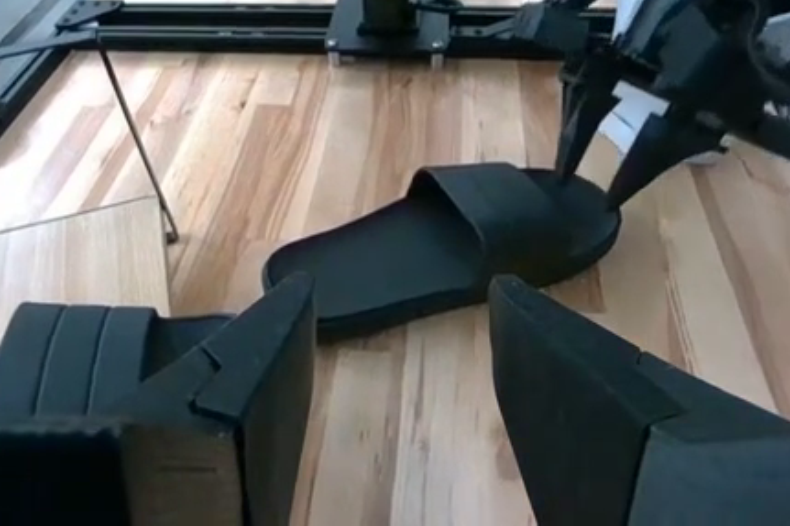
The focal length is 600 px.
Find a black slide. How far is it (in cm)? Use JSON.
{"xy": [486, 220], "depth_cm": 37.8}
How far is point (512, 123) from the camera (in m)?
0.549
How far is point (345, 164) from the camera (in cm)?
52.3
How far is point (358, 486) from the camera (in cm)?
33.4
